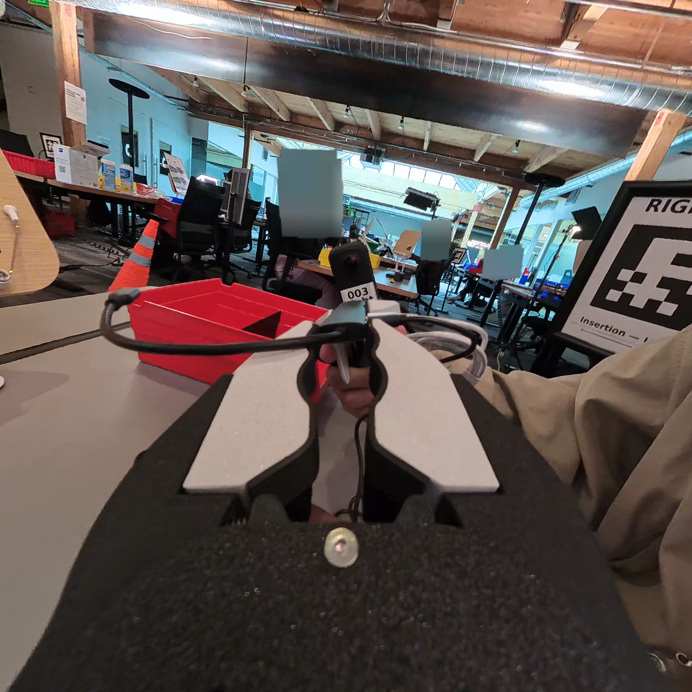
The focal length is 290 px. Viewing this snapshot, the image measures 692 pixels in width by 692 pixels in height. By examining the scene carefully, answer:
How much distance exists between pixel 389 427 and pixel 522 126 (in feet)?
15.31

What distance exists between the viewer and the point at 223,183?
3168mm

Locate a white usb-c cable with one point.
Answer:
(481, 333)

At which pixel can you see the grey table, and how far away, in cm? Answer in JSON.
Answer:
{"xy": [75, 412], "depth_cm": 31.7}

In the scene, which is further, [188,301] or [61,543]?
[188,301]

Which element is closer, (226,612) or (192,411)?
(226,612)

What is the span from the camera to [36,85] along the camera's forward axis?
15.390ft

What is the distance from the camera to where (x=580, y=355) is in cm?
327.5

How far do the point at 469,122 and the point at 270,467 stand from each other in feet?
15.28

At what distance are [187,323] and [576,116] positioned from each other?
469.6 centimetres

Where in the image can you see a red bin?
(209, 322)

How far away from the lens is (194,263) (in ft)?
12.18

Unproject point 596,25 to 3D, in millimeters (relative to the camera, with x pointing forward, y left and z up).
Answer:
(2773, -2394, 3062)

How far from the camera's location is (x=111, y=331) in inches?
5.08

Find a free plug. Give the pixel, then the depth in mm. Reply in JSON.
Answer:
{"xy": [122, 296], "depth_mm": 149}

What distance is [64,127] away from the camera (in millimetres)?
4241

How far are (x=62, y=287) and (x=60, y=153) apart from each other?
0.95 m

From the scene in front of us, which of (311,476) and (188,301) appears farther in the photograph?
(188,301)

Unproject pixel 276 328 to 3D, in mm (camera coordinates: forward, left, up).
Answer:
(572, 137, 34)

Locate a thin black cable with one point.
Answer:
[358,449]

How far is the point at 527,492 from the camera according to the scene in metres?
0.06

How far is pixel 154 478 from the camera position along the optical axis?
6.4cm
